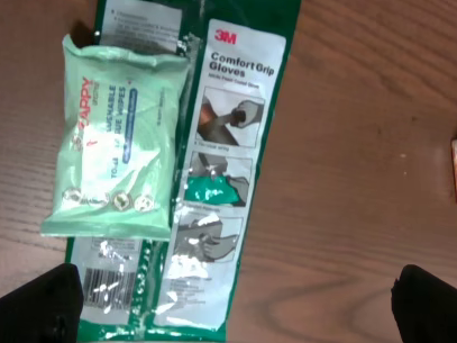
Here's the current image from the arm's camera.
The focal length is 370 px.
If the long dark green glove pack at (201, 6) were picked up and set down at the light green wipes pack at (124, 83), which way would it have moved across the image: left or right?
Left.

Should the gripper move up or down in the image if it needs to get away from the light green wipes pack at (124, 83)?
Down.

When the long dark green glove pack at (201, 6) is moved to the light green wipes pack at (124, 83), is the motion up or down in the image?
Down.

